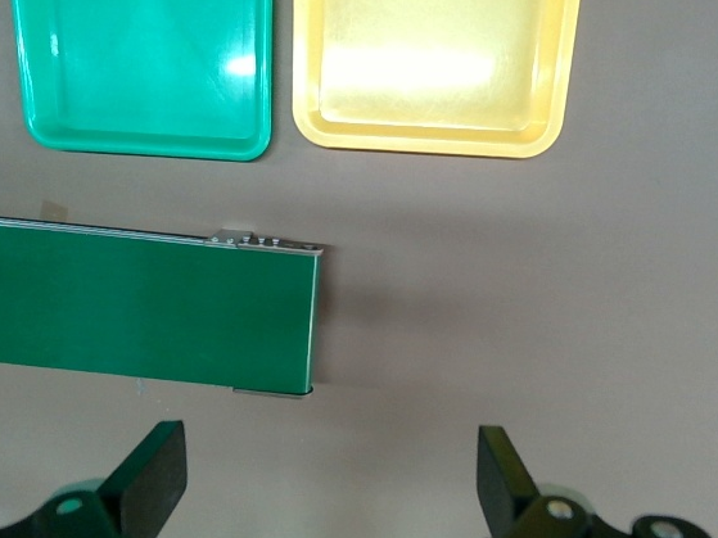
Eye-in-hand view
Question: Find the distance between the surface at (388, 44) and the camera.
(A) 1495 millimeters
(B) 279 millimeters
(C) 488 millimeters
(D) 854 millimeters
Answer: C

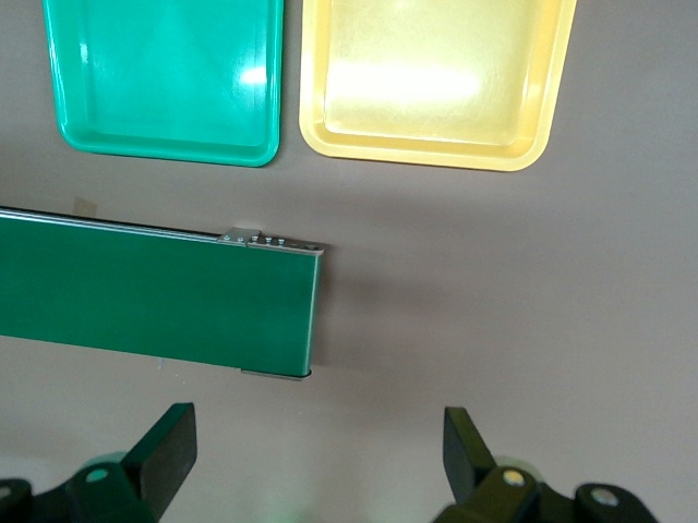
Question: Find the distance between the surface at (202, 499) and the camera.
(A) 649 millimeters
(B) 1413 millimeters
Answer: A

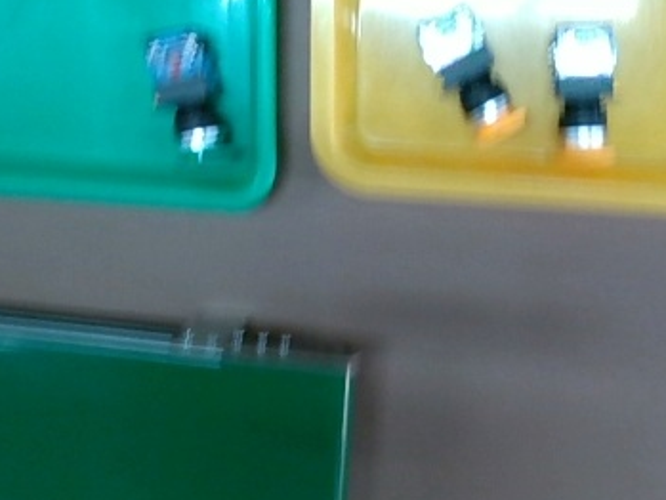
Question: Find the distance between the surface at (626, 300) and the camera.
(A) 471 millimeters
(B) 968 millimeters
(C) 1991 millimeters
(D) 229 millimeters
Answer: A

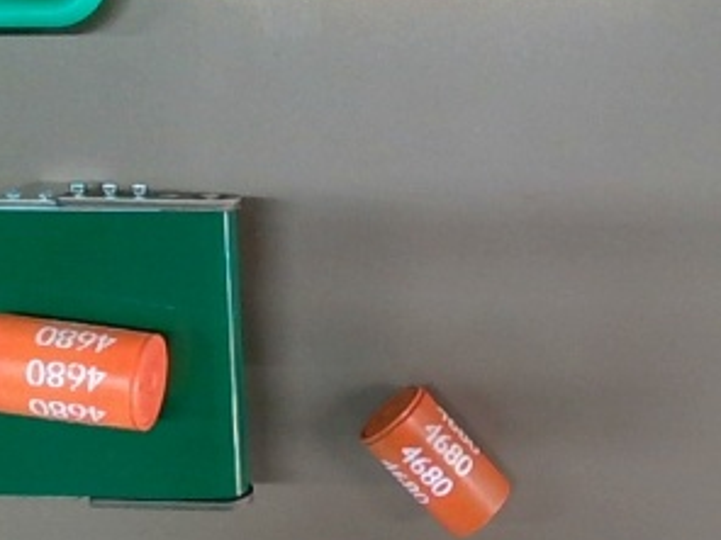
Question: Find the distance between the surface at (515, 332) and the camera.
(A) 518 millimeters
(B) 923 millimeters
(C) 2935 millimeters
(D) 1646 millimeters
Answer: A

